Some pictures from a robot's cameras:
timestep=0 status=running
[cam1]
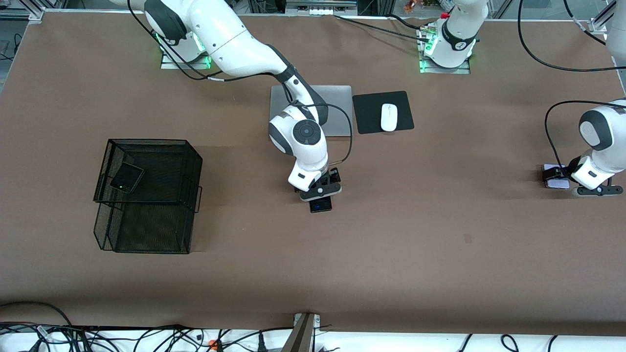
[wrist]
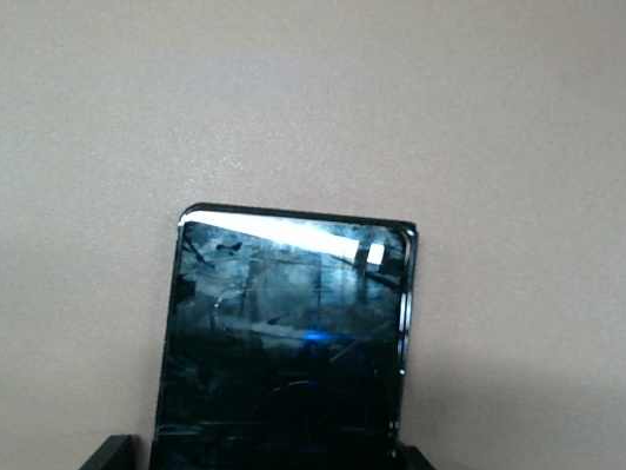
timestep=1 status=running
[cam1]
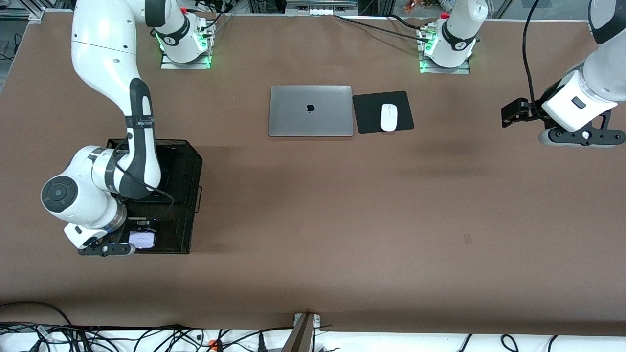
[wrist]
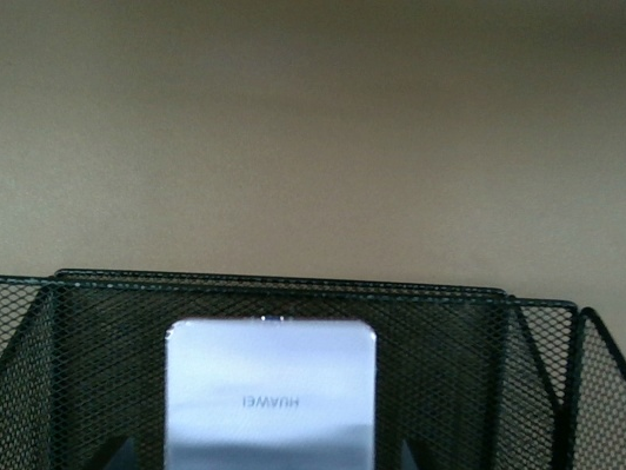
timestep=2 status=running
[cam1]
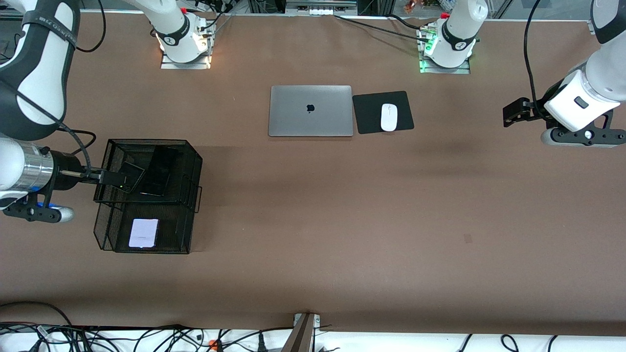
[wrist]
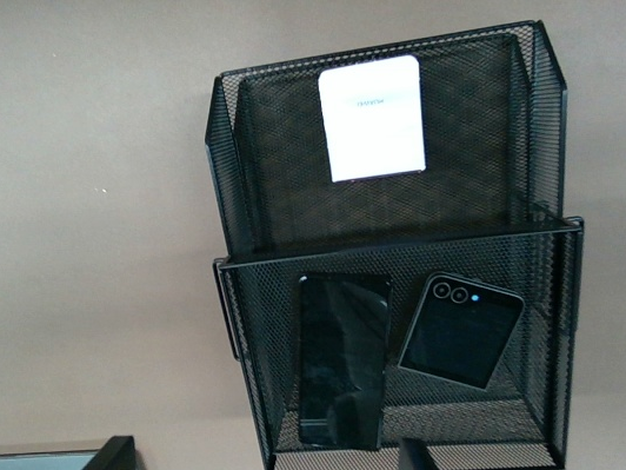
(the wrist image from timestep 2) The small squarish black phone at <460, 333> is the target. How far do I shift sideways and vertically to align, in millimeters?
130 mm right, 4 mm up
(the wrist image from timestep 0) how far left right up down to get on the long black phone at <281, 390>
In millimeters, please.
5 mm right, 31 mm up
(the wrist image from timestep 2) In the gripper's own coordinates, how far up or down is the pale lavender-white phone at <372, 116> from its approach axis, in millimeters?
165 mm up
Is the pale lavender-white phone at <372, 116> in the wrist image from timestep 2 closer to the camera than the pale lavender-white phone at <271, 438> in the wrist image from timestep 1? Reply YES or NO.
NO
